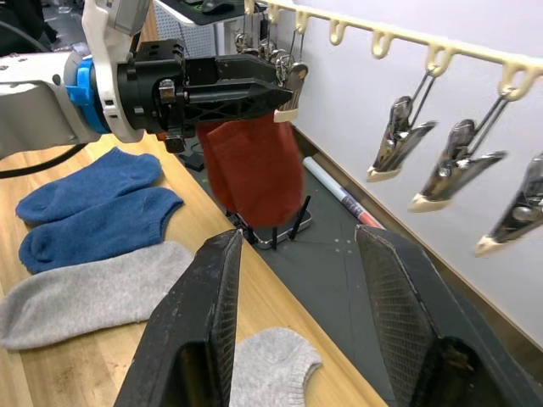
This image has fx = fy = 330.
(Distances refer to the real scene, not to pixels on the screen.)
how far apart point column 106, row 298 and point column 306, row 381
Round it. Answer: Somewhere around 9 inches.
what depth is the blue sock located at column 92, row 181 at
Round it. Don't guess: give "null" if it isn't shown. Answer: About 18 inches.
